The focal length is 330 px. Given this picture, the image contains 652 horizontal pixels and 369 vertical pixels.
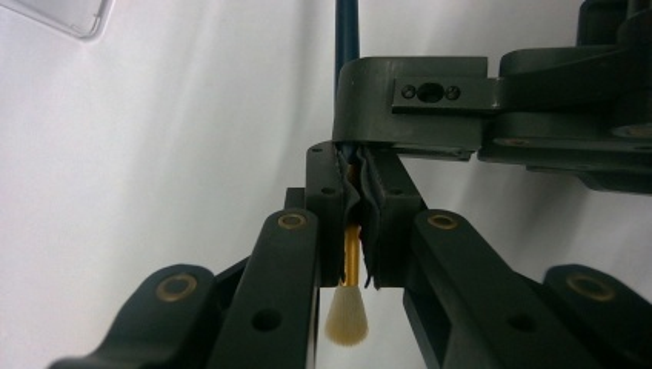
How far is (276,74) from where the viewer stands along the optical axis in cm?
15.5

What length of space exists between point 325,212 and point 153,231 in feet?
0.416

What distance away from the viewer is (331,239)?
8.0cm

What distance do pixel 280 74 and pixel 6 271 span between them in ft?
0.587

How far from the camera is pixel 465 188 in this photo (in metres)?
0.155

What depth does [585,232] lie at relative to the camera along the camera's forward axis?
15.3 cm

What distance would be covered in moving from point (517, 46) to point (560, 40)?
0.059ft

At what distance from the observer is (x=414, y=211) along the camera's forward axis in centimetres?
7.8

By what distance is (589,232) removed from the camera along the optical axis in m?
0.153

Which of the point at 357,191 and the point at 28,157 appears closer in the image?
the point at 357,191

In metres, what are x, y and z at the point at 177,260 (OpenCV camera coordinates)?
(-0.076, 0.039, 0.169)

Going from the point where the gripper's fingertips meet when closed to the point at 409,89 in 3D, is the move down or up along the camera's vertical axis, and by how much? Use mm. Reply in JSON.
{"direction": "up", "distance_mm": 24}

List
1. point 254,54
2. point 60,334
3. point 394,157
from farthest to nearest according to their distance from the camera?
point 60,334 > point 254,54 > point 394,157

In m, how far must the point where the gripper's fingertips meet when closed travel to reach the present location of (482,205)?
0.077

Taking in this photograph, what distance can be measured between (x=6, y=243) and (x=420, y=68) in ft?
0.725

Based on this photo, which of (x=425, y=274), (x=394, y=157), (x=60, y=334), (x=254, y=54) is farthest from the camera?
(x=60, y=334)

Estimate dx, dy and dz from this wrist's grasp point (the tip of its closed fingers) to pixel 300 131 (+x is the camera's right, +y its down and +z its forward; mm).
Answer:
(-22, -27, 46)

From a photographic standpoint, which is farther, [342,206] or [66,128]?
[66,128]

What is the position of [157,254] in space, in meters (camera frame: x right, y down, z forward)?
(-0.086, 0.036, 0.169)

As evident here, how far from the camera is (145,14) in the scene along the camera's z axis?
6.11 inches

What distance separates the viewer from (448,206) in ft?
0.515

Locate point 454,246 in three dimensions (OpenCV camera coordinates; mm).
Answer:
(26, 12, 67)

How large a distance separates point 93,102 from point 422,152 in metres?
0.160

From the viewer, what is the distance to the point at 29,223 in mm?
172

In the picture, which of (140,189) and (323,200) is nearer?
(323,200)

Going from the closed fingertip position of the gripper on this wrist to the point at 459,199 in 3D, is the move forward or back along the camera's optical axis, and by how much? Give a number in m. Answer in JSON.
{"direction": "forward", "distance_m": 0.044}

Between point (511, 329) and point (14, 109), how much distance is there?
0.225 meters
